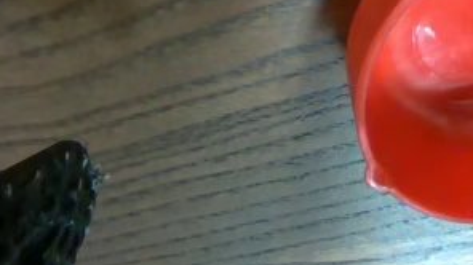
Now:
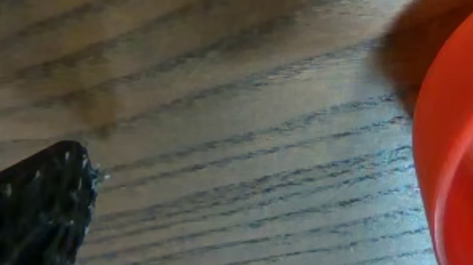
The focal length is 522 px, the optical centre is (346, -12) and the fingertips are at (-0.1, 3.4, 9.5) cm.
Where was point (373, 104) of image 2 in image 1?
[318, 47]
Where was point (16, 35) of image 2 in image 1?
out of view
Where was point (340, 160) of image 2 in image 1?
[292, 98]
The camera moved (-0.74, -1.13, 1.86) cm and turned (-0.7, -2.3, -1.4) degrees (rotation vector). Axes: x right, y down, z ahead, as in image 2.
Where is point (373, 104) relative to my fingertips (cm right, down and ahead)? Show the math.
Match in image 1: (318, 47)
Lens distortion: small
Corrected for the turn = (318, 47) rotated by (0.7, 2.3, 1.4) degrees = (338, 40)
Parallax in y = 40 - 104 = -64 px
Pixels from centre = 40 - (-12) = 52 px
Depth = (focal length × move down - pixels from centre × move ahead) / parallax = (522 × (-1.13) - 52 × 1.86) / (-64) = (-589.86 - 96.72) / (-64) = -686.58 / (-64) = 10.7 cm
Right of the camera = (x - centre x) × depth / focal length = (373 - 346) × 10.7 / 522 = 0.6 cm
Down from the camera = (y - centre y) × depth / focal length = (104 - (-12)) × 10.7 / 522 = 2.4 cm
From the fingertips = (right, down, depth) - fingertips = (0.6, 2.4, 10.7) - (-0.1, 3.4, 9.5) = (0.7, -1.0, 1.2) cm
Between the fingers? maybe
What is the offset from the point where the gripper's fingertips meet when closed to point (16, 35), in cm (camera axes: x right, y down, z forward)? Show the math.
Match in image 1: out of view, so can't triangulate
Depth by eye ≈ 9.9 cm
Right of the camera = (x - centre x) × depth / focal length = (16 - 346) × 9.9 / 522 = -6.3 cm
Down from the camera = (y - centre y) × depth / focal length = (35 - (-12)) × 9.9 / 522 = 0.9 cm
From the fingertips = (right, down, depth) - fingertips = (-6.3, 0.9, 9.9) - (-0.1, 3.4, 9.5) = (-6.2, -2.5, 0.4) cm
Between the fingers? no
